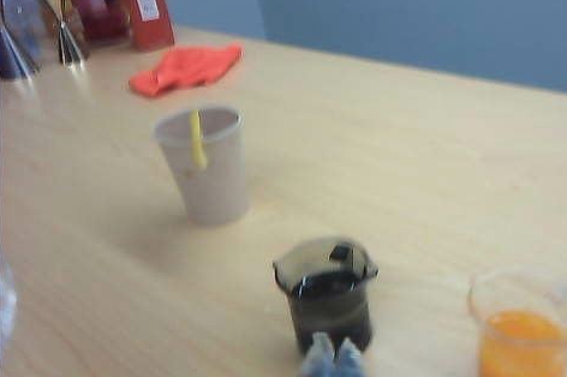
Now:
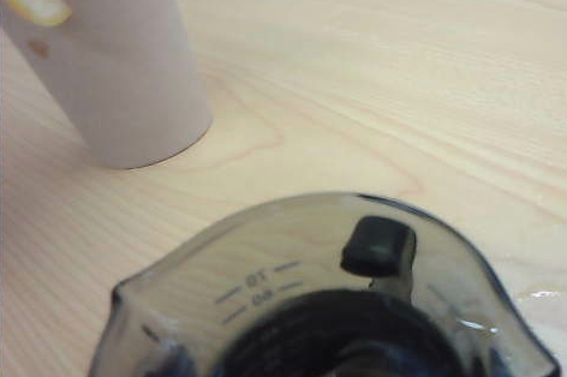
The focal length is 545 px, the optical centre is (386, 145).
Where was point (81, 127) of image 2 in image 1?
[193, 207]
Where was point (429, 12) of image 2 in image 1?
[359, 150]
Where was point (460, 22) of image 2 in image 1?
[374, 157]
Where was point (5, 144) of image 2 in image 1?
[138, 214]
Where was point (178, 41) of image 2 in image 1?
[242, 169]
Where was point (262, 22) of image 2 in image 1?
[267, 149]
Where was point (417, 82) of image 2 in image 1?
[350, 189]
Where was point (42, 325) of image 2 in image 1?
[194, 287]
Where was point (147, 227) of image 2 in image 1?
[229, 252]
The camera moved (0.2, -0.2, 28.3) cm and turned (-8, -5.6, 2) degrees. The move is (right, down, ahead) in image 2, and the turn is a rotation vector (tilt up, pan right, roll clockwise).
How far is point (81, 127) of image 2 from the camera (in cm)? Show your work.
In image 1: (193, 207)
Lens distortion: small
Corrected for the turn = (193, 207) rotated by (8, 5.6, -2) degrees = (253, 135)
Shift in x = 253 - 81 = 172 px
Pixels from centre = 253 - 386 = -133 px
Depth = (focal length * move right - pixels from centre * move ahead) / shift = (545 * 0.2 - (-133) * 28.3) / 172 = (109 - (-3763.9)) / 172 = 3872.9 / 172 = 22.5 cm
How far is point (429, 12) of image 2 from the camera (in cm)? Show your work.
In image 1: (359, 150)
Lens distortion: small
Corrected for the turn = (359, 150) rotated by (8, 5.6, -2) degrees = (411, 73)
Shift in y = 73 - 12 = 61 px
Pixels from centre = 73 - 145 = -72 px
Depth = (focal length * move down - pixels from centre * move ahead) / shift = (545 * (-0.2) - (-72) * 28.3) / 61 = (-109 - (-2037.6)) / 61 = 1928.6 / 61 = 31.6 cm
